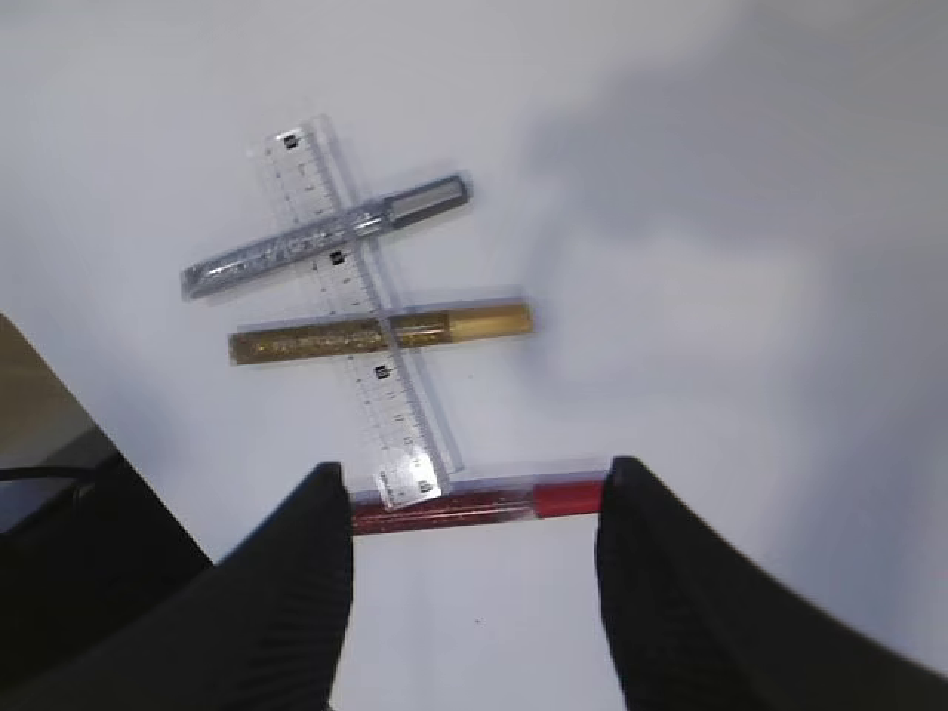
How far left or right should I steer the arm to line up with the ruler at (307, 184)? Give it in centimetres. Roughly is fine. 7 cm to the left.
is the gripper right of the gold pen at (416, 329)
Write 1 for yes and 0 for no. 1
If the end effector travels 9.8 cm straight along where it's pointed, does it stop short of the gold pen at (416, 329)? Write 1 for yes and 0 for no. 1
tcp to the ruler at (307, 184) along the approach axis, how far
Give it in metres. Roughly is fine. 0.21 m.
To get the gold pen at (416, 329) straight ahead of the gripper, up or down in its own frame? Down.
